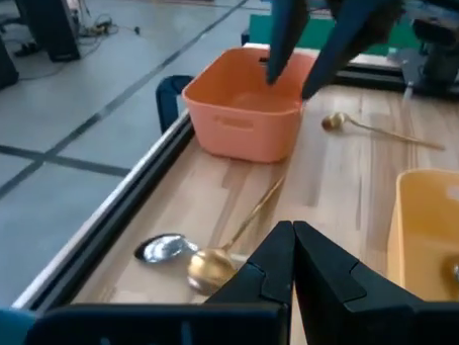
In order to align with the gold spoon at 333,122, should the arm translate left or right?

Right.

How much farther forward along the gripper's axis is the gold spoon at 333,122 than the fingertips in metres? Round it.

0.39 m.

